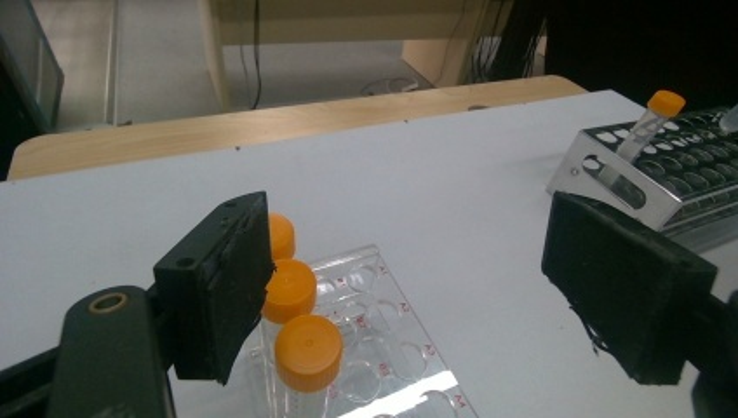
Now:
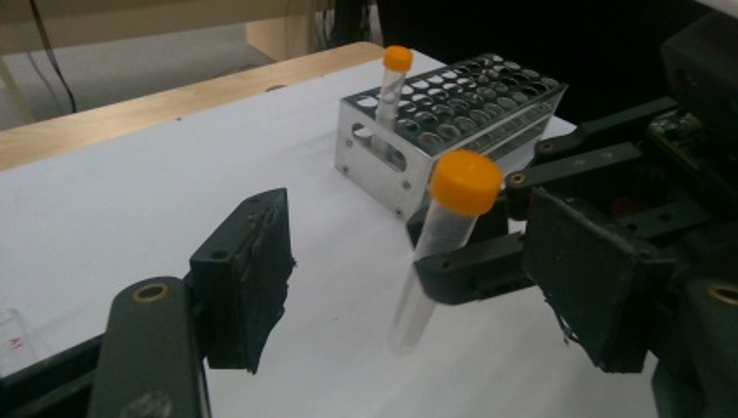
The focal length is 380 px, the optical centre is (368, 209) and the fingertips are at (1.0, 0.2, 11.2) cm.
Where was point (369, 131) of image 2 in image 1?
[597, 165]
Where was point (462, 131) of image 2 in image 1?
[710, 182]
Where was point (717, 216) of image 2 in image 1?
out of view
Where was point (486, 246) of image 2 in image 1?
out of view
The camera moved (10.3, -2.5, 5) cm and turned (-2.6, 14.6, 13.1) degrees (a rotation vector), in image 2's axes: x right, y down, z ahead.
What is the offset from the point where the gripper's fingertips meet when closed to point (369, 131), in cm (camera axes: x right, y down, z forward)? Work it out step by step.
In image 1: (597, 165)
Lens distortion: small
Corrected for the turn = (597, 165) rotated by (2.6, -14.6, -13.1) degrees = (467, 117)
Disparity in x = 467 - 369 = 98 px
Pixels from centre = 467 - 368 = 99 px
Depth = (focal length × move right - pixels from centre × move ahead) / disparity = (380 × 10.3 - 99 × 5) / 98 = (3914 - 495) / 98 = 3419 / 98 = 34.9 cm
Right of the camera = (x - centre x) × depth / focal length = (369 - 368) × 34.9 / 380 = 0.1 cm
Down from the camera = (y - centre y) × depth / focal length = (131 - 209) × 34.9 / 380 = -7.2 cm
From the fingertips = (right, down, depth) - fingertips = (0.1, -7.2, 34.9) - (1.0, 0.2, 11.2) = (-0.9, -7.4, 23.7) cm
Between the fingers? no
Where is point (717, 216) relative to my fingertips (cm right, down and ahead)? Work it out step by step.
In image 1: out of view, so can't triangulate
Depth by eye ≈ 11.2 cm
Right of the camera = (x - centre x) × depth / focal length = (717 - 368) × 11.2 / 380 = 10.3 cm
Down from the camera = (y - centre y) × depth / focal length = (216 - 209) × 11.2 / 380 = 0.2 cm
From the fingertips = (right, down, depth) - fingertips = (10.3, 0.2, 11.2) - (1.0, 0.2, 11.2) = (9.3, 0.0, 0.0) cm
Between the fingers? no
